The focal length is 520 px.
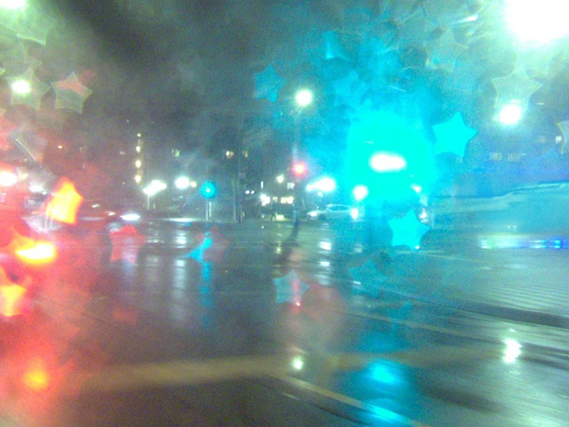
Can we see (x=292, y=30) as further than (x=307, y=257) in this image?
No

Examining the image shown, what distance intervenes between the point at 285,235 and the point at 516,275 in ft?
41.5

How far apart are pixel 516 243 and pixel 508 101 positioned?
215 ft

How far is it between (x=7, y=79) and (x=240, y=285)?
3739 cm

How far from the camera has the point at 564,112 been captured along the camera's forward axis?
81830 mm

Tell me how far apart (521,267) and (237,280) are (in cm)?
2473

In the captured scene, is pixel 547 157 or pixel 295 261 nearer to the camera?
pixel 295 261

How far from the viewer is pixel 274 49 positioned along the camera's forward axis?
215 centimetres

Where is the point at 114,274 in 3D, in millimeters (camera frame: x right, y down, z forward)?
(-3568, 1251, 10592)

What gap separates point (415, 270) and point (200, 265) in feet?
16.8

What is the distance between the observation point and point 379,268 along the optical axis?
1332 centimetres

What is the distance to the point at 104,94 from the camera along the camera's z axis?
51.2 meters

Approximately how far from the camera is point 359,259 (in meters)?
15.5

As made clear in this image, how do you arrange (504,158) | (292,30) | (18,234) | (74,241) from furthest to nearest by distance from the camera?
(504,158) → (18,234) → (74,241) → (292,30)

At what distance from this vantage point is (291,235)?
2306 cm

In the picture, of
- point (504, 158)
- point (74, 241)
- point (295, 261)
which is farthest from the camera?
point (504, 158)

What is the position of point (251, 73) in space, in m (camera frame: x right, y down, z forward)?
(-0.14, -0.58, 2.20)

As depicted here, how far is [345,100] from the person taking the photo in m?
61.2

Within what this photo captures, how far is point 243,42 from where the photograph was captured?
2230mm

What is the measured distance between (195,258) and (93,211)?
9.66 meters

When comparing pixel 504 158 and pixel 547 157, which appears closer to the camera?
pixel 504 158

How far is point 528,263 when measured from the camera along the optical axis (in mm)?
13945

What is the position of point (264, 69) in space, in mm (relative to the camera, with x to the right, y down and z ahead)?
(-86, -572, 2106)
